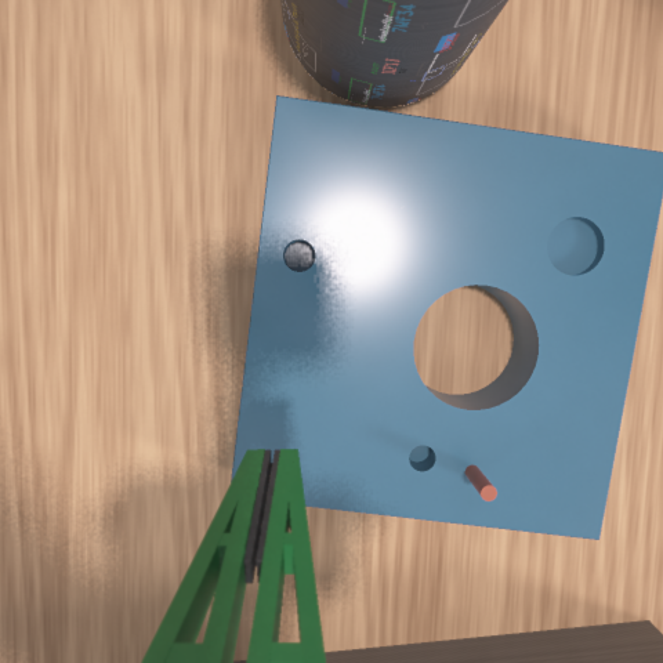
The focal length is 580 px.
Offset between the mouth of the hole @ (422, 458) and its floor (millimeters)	11 millimetres
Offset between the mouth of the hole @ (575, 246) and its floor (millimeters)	5 millimetres
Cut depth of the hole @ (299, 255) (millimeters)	13 millimetres
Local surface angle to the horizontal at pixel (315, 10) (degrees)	90 degrees
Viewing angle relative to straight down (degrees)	6 degrees
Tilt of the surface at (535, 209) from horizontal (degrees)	0 degrees
